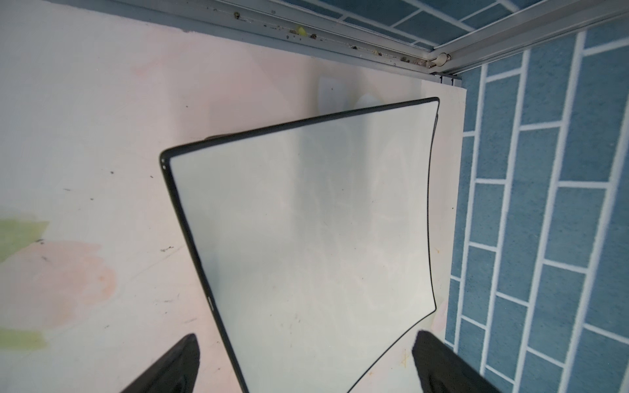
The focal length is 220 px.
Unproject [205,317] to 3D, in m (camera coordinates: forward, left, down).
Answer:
(0.145, 0.066, 0.063)

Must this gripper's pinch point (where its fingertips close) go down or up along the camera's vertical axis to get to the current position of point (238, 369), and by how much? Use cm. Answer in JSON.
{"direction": "down", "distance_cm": 5.5}

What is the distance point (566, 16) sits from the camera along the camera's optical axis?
0.23m

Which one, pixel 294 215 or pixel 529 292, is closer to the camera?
pixel 294 215

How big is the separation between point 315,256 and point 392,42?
26.8 centimetres

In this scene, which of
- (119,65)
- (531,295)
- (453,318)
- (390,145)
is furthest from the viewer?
(453,318)

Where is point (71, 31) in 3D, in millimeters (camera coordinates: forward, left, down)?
(97, 102, -76)

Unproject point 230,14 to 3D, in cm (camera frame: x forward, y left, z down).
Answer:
(17.7, 6.1, -15.0)

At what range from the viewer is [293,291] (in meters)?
0.18

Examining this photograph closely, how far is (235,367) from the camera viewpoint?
0.527ft

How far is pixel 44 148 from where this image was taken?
97 mm

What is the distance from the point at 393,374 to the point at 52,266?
1.157 feet

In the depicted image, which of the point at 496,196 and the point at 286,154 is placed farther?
the point at 496,196

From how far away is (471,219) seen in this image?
0.34 metres

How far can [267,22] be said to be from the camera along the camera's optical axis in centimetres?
19.3

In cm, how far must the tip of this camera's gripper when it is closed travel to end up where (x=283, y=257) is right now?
7.8

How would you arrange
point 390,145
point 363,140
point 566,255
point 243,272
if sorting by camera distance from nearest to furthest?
point 243,272, point 363,140, point 390,145, point 566,255

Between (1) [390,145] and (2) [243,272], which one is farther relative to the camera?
(1) [390,145]

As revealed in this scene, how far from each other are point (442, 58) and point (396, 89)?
0.16 meters

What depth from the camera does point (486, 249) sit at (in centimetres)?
32.7

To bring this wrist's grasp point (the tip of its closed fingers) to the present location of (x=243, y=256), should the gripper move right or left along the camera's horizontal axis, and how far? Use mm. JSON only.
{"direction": "left", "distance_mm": 42}

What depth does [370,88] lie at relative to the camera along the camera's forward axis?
0.649 ft

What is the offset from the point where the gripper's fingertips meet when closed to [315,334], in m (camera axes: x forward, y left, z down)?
(0.103, -0.010, 0.048)

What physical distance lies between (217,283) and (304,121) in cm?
12.3

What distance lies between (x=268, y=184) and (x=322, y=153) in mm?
53

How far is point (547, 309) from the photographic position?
283 millimetres

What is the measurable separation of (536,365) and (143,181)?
1.610 ft
